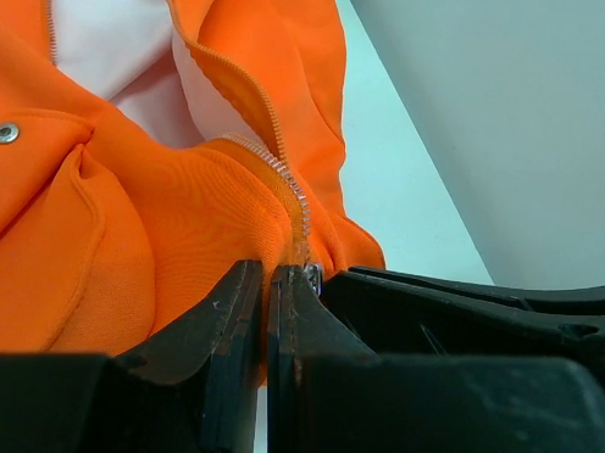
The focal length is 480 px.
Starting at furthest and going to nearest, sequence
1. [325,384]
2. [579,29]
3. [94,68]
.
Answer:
[579,29], [94,68], [325,384]

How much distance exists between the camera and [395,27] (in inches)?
31.93

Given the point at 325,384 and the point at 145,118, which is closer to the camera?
the point at 325,384

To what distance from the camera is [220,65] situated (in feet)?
0.660

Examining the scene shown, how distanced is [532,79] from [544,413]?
76.2cm

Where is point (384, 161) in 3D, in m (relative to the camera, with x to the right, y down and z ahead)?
(0.109, -0.087, 0.639)

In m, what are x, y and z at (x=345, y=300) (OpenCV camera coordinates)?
(0.016, 0.027, 0.175)

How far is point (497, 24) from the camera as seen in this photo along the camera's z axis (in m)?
0.709

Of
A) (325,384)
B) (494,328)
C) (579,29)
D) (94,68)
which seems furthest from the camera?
(579,29)

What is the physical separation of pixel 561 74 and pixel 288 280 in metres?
0.688

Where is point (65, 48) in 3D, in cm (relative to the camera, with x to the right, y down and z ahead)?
(-17.5, -13.2, 34.1)

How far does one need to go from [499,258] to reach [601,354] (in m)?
0.674

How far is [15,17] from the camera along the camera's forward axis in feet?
1.019

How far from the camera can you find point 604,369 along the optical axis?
0.125 metres

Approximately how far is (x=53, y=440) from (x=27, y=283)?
23.1cm

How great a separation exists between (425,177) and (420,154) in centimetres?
4.5

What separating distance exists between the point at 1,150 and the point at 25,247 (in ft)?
0.182

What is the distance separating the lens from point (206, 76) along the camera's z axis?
0.688 ft

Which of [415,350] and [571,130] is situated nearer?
[415,350]

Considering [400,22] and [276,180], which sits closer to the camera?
[276,180]

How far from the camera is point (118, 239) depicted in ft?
0.797

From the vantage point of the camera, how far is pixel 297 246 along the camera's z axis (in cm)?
15.2

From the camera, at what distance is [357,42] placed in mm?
756
